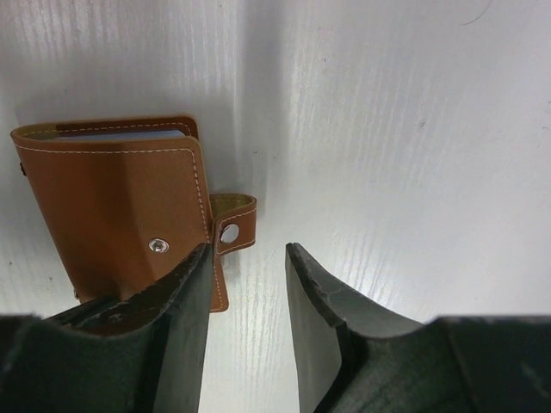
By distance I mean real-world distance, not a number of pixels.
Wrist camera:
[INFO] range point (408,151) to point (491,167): 4.7 cm.
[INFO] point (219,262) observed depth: 16.7 cm.
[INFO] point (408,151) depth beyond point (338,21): 3.5 cm.
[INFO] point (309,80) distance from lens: 15.6 cm.
